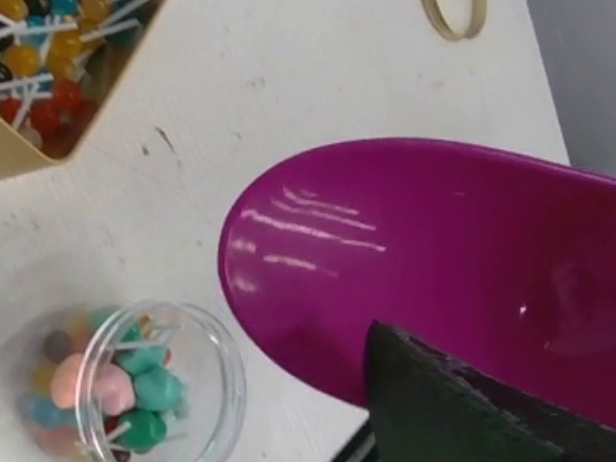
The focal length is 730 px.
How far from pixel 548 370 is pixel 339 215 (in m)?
0.058

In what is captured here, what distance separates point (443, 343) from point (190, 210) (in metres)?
0.255

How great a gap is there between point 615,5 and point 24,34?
23.62 inches

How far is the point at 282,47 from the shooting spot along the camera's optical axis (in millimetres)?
474

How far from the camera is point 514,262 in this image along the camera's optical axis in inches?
6.77

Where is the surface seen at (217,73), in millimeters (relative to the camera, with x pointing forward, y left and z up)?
(428, 54, 92)

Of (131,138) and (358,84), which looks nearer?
(131,138)

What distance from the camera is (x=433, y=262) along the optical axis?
16.8 cm

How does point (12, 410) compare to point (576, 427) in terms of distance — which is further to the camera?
point (12, 410)

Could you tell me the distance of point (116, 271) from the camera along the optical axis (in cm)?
36.2

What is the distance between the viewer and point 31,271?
1.066ft

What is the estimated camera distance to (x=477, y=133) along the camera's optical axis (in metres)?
0.655

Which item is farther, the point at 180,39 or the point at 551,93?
the point at 551,93

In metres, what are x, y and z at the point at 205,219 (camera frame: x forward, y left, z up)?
(0.411, 0.059, 0.007)

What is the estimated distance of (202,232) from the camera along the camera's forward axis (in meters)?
0.409

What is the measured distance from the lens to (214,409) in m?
0.406

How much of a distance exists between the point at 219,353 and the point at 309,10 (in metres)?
0.238

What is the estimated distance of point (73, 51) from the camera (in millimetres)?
336

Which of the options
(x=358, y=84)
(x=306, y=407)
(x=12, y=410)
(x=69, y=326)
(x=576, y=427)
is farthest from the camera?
(x=358, y=84)

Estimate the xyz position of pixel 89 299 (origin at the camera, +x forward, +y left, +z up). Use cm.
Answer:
(34.8, 10.8, -3.4)

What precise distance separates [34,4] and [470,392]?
291 millimetres

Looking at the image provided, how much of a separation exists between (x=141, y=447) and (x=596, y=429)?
267 mm

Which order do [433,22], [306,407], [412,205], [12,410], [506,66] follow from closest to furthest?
[412,205] → [12,410] → [306,407] → [433,22] → [506,66]
